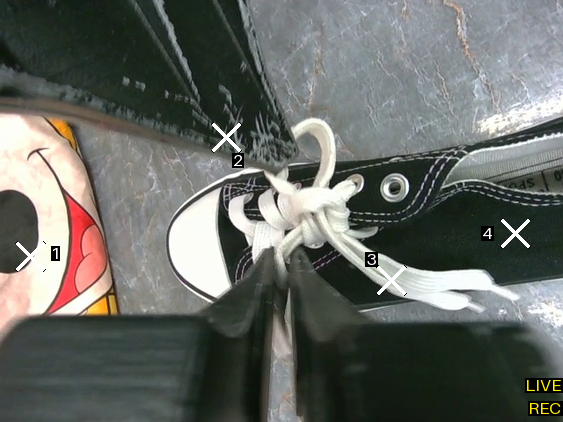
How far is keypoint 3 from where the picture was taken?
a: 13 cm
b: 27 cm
a
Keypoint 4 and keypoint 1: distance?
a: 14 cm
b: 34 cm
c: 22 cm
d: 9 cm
b
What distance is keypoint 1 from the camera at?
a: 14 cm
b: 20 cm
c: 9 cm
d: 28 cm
d
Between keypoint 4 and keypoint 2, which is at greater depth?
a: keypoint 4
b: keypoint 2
a
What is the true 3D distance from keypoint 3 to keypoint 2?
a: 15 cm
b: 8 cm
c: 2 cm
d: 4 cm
b
